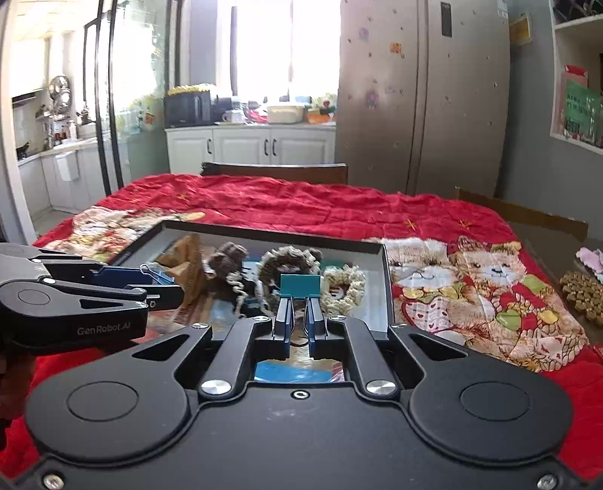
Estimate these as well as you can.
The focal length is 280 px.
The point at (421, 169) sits 131.5 cm from the camera.
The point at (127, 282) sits 18.7 cm from the camera.
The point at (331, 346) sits 9.3 cm from the camera.
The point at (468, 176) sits 125.5 cm from the camera.
